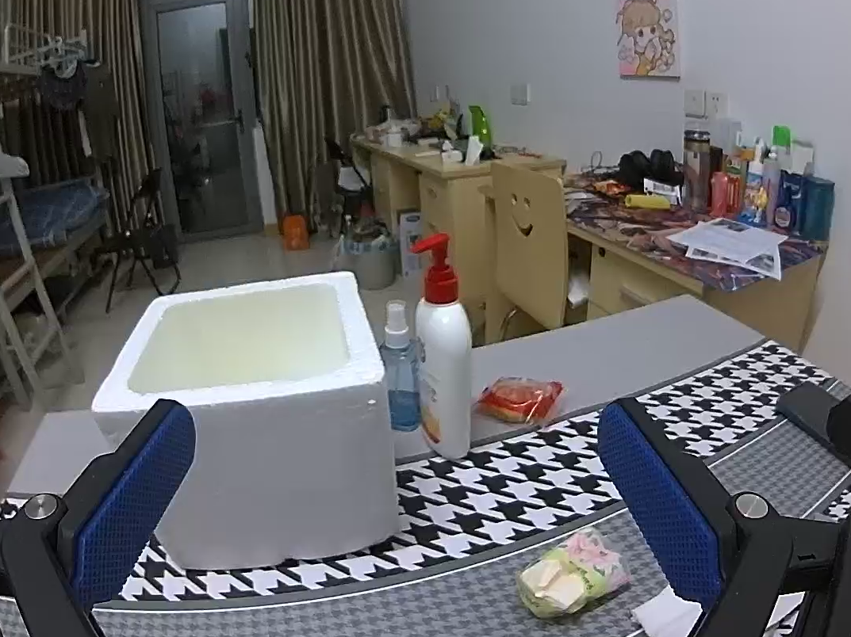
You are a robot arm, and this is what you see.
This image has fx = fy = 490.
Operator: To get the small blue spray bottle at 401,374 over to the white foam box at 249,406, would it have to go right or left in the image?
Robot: Left
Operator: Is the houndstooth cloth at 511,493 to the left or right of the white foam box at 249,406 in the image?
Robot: Right
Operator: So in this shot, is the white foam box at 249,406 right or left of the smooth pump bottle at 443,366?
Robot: Left
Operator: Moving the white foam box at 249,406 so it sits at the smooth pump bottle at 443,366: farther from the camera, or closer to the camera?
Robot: Farther
